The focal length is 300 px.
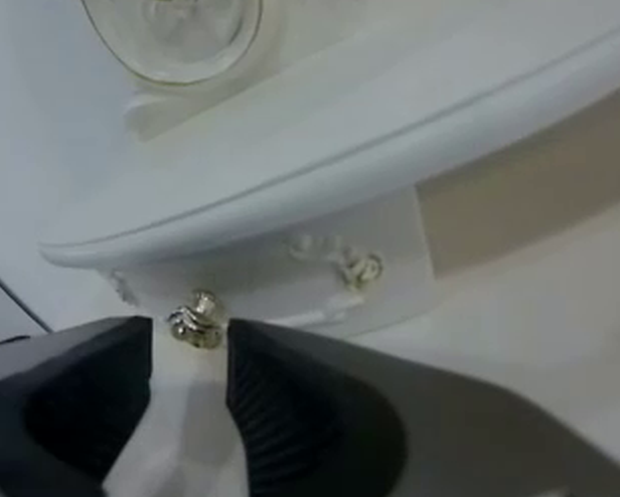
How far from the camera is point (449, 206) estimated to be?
0.545 ft

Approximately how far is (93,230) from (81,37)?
0.686ft

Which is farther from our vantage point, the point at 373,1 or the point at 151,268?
the point at 373,1

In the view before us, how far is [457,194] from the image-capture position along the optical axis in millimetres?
169

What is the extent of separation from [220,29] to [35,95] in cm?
24.4

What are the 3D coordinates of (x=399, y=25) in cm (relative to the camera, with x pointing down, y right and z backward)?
(-11.5, 5.8, -14.6)

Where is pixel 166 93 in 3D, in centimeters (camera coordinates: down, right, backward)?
(-10.5, -9.3, -17.2)

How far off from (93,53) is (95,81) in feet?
0.09

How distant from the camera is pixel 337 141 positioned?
7.1 cm

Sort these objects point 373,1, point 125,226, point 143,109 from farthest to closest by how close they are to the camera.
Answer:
point 143,109
point 373,1
point 125,226

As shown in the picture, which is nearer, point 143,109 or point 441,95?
point 441,95

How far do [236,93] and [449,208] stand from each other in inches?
5.61

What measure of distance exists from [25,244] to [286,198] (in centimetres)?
61.2

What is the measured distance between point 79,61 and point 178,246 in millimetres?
248

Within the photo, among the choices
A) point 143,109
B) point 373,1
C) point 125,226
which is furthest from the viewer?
point 143,109

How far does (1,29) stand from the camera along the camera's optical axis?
14.1 cm

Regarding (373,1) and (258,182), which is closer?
(258,182)

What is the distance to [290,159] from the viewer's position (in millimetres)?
74

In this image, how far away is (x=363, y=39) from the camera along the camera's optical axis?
152 mm

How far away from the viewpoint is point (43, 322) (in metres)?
0.69

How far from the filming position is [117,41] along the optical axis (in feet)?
0.46

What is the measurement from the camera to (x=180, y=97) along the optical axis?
0.17 m

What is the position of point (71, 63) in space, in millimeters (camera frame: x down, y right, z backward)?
(-165, -207, -180)
